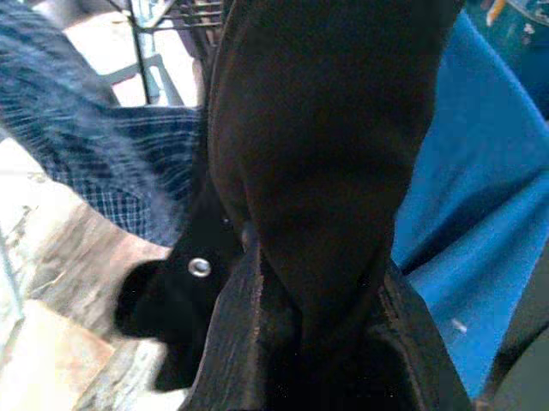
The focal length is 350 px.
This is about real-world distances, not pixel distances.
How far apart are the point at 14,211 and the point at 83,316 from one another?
51.6 cm

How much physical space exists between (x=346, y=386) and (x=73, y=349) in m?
0.93

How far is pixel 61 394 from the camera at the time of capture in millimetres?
732

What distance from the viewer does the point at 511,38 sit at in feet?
1.58

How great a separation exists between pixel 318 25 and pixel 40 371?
0.98m

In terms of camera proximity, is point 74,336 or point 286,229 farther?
point 74,336

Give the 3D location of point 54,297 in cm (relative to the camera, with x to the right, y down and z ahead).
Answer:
(-56.5, 24.7, 88.0)

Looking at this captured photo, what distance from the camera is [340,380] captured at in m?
0.06

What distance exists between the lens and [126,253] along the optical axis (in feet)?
3.10

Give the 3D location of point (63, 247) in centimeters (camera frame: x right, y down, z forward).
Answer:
(-60.4, 13.3, 98.2)

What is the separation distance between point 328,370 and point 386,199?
0.03m

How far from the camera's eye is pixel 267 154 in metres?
0.06

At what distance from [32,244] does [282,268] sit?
1.18 m

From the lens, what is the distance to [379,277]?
2.39 inches

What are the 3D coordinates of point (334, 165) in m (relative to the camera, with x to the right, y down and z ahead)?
(0.010, -0.006, 0.058)

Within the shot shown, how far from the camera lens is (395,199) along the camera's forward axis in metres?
0.06

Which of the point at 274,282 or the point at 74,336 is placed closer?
the point at 274,282

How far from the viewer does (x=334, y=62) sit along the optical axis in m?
0.06

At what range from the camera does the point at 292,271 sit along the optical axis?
0.06 m

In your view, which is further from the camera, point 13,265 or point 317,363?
point 13,265
